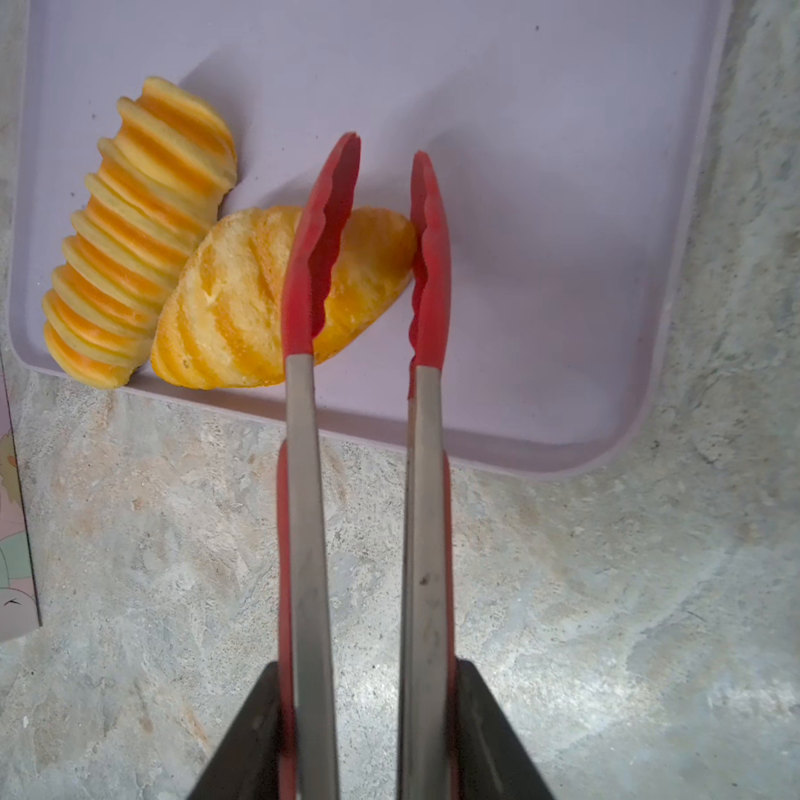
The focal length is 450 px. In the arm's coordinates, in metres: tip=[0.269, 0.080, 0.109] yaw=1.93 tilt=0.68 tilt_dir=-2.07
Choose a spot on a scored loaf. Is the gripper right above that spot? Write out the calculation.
Scored loaf: pixel (237, 305)
Going straight down, the gripper lands at: (477, 574)
Error right in the picture ≈ -0.076 m
Error up in the picture ≈ 0.097 m
Picture right, in the arm's axes = (cos(yaw), sin(yaw)) = (cos(1.93), sin(1.93)) = (-0.352, 0.936)
Picture up, in the arm's axes = (-sin(yaw), cos(yaw)) = (-0.936, -0.352)
Move = error right × picture right + error up × picture up = -0.076 × (-0.352, 0.936) + 0.097 × (-0.936, -0.352) = (-0.064, -0.105) m
Target = tip + move = (0.269, 0.080) + (-0.064, -0.105) = (0.205, -0.025) m
Length of the move = √((-0.064)² + (-0.105)²) = 0.123 m
Lined up (within 0.02 m)? 0.123 ≥ 0.02, so no
